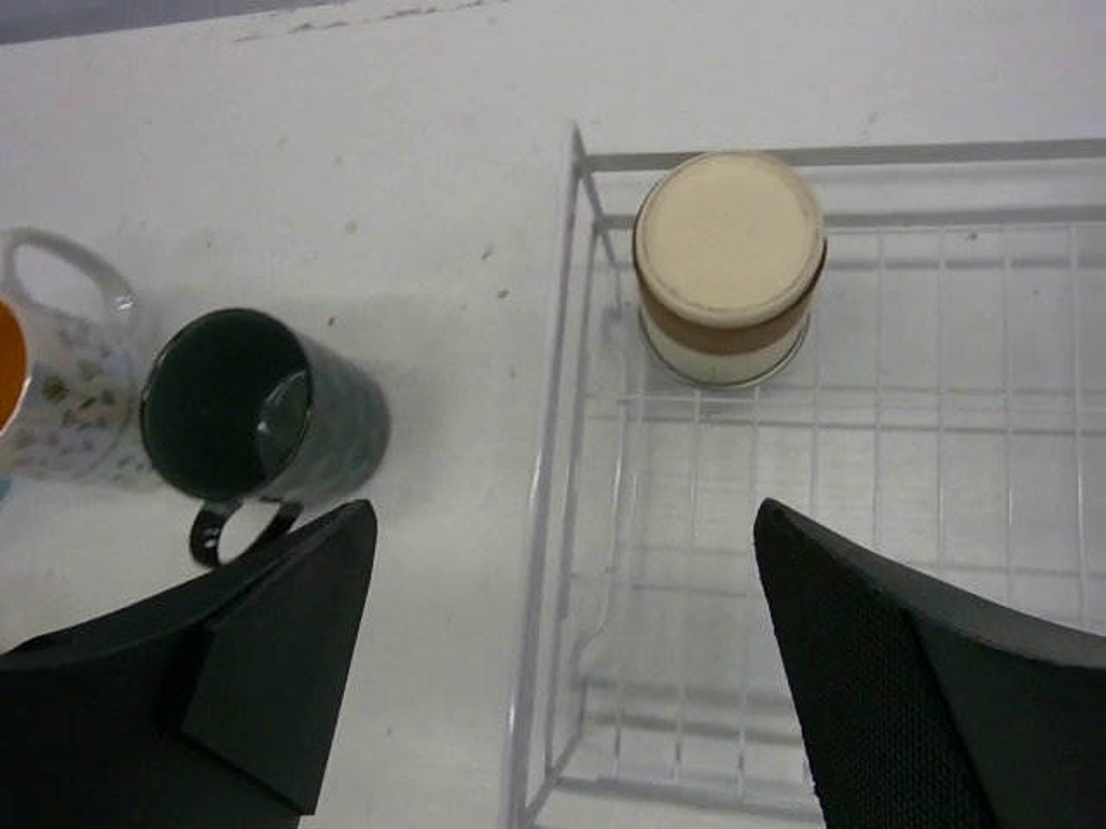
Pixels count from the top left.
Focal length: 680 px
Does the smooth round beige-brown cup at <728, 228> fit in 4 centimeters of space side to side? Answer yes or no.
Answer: no
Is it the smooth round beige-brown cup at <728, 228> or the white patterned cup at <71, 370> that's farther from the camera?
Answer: white patterned cup
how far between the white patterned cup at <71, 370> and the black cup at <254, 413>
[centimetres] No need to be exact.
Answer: 9
